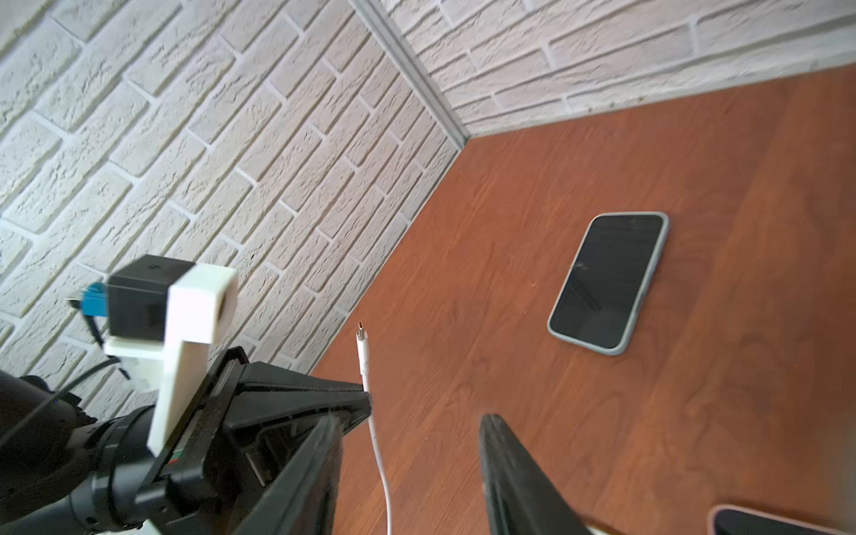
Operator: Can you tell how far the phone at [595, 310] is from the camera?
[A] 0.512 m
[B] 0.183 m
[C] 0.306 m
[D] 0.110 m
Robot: [C]
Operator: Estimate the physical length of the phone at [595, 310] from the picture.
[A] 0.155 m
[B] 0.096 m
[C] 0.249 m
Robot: [A]
